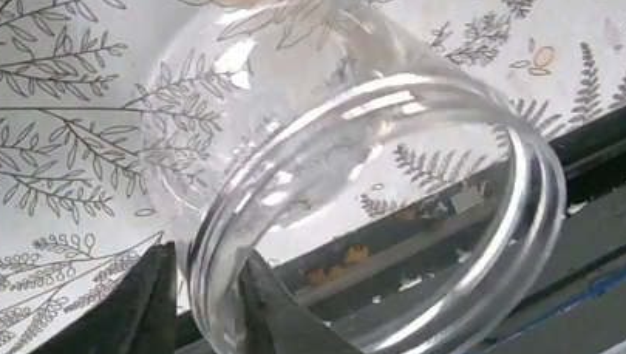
The distance between the lens and the spot at <336, 347> is 3.5 inches.
Relative to the camera, the spot at <136, 251> sits at a depth of 7.5 inches.
The depth of the spot at <340, 240> is 9.1 inches.
Ranking the spot at <277, 64> and the spot at <484, 181> by depth, the farther comes out as the spot at <484, 181>.
The depth at the spot at <408, 226> is 9.6 inches.
